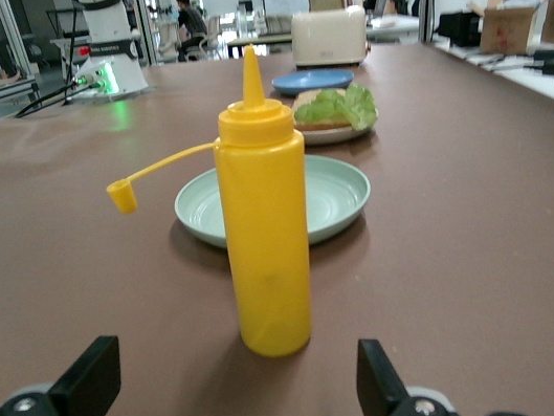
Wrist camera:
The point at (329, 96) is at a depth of 67.5 centimetres.
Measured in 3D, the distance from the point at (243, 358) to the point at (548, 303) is 20.7 centimetres.
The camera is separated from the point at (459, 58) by 121.0 centimetres.
